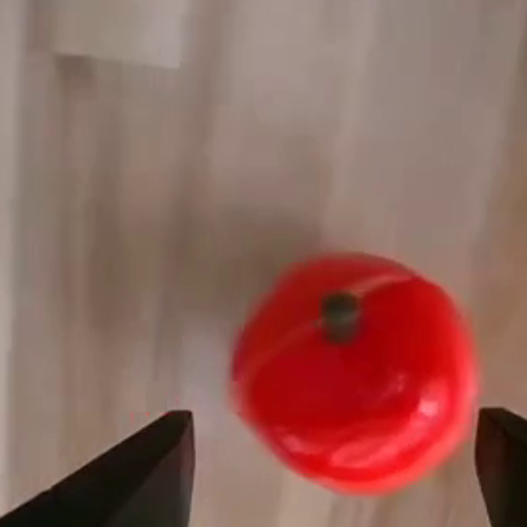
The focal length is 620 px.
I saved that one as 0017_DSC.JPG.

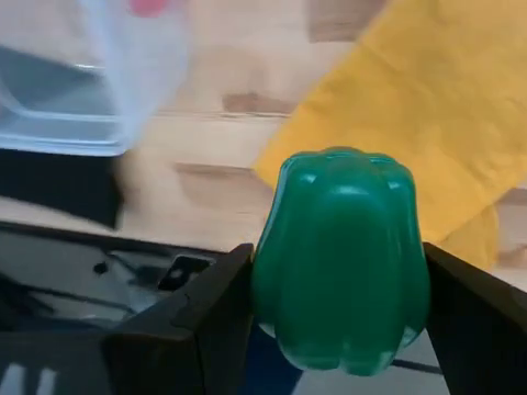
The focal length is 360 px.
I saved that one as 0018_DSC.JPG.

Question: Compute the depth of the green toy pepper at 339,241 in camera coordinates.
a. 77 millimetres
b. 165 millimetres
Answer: a

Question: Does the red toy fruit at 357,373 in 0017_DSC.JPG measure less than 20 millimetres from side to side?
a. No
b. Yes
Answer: a

